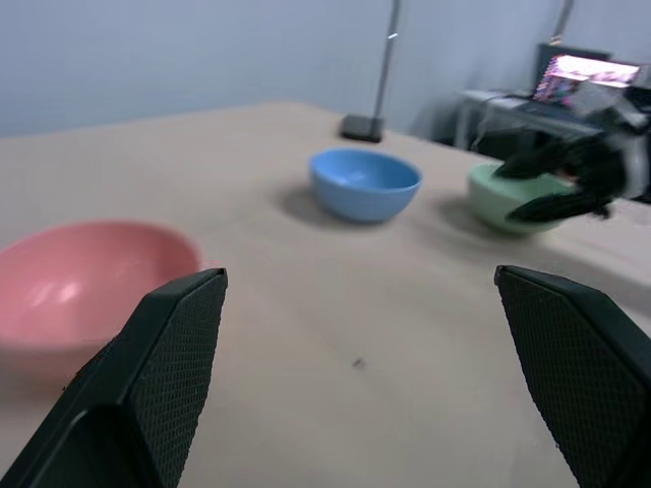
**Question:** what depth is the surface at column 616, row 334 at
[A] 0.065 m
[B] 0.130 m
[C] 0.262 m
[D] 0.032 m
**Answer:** [A]

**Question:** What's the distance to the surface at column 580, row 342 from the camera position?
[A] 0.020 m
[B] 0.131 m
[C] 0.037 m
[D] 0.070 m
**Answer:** [D]

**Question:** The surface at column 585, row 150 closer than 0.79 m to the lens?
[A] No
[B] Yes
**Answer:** [B]

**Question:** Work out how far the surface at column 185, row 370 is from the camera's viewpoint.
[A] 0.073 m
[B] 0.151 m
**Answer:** [A]

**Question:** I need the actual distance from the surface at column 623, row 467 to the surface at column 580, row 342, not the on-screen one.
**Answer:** 0.019 m

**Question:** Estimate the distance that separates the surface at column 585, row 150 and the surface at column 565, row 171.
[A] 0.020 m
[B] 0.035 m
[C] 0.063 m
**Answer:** [B]

